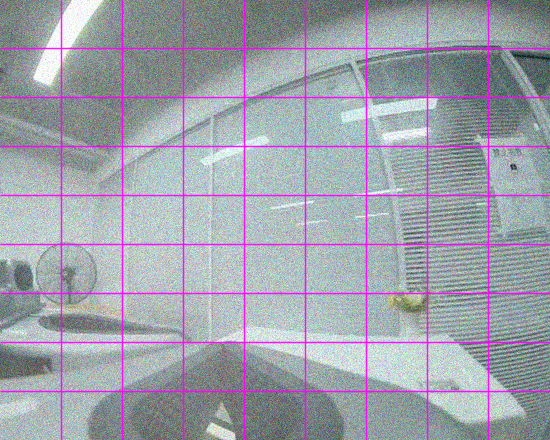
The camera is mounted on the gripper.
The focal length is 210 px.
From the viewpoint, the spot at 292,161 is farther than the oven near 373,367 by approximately 1.02 m.
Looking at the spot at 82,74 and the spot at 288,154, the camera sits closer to the spot at 288,154.
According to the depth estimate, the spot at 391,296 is 0.77 m from the camera.
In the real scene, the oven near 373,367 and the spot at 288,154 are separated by 1.19 m, point to point.
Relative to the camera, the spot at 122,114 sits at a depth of 2.35 m.
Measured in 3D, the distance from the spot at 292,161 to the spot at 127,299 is 1.94 m.
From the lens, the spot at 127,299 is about 1.62 m away.
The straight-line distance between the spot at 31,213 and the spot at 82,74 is 2.01 m.
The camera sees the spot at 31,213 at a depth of 1.50 m.
